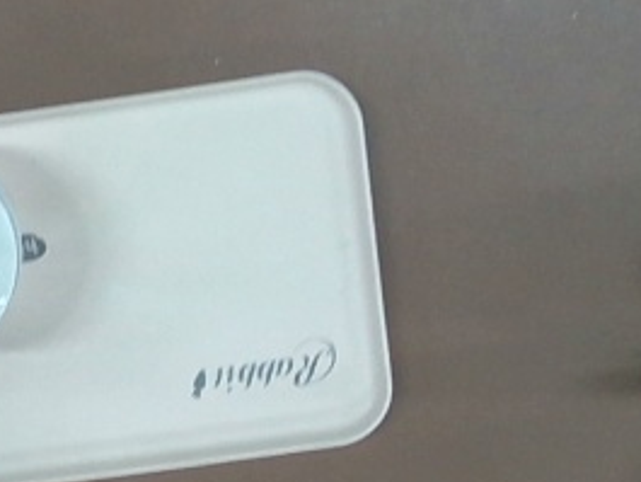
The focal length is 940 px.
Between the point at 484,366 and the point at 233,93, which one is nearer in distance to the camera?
the point at 233,93

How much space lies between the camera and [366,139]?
0.54 m

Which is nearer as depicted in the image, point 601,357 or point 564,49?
point 564,49

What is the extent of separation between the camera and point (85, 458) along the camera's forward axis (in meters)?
0.55

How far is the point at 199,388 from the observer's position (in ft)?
1.82

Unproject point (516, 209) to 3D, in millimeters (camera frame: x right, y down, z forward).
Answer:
(110, -19, 563)

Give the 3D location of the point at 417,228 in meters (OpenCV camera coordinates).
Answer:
(0.054, -0.007, 0.557)

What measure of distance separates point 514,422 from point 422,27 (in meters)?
0.24

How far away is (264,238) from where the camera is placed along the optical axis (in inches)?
21.33

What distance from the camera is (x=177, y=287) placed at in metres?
0.54

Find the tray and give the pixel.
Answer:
[185, 311]

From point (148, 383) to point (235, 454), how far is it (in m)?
0.07

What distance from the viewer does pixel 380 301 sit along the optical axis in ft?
1.84

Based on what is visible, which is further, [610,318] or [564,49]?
[610,318]

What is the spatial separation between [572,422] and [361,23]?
0.27 meters

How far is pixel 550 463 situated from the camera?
0.60 m

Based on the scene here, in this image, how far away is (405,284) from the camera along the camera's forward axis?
0.56 m

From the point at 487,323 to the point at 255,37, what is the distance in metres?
0.21
